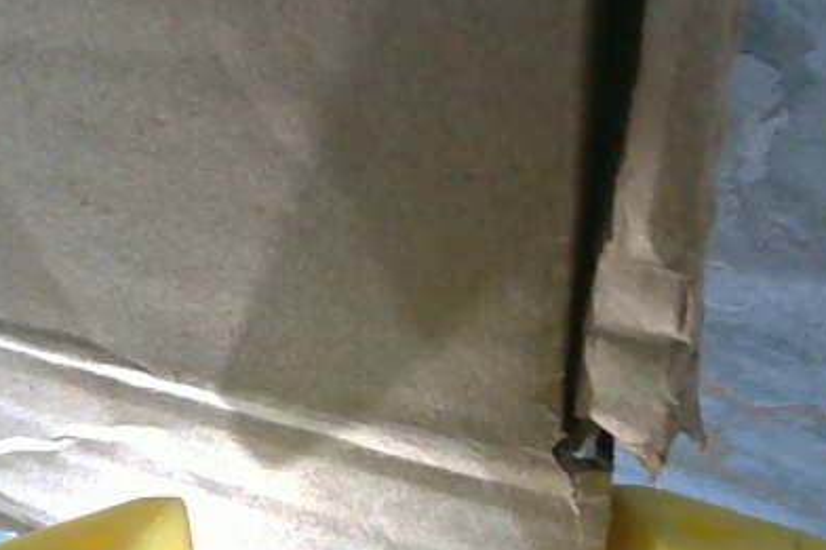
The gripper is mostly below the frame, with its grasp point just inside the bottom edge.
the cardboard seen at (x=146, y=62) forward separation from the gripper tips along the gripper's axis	51 mm.
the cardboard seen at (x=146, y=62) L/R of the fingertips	Left.
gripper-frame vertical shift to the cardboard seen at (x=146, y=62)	Up 41 mm.
